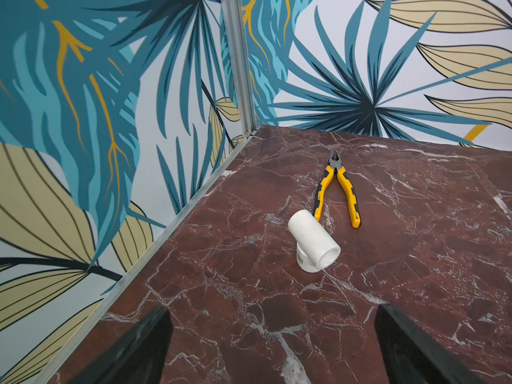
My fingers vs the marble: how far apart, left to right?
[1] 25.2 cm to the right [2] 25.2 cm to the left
1
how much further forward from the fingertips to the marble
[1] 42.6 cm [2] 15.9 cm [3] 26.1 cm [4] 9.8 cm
2
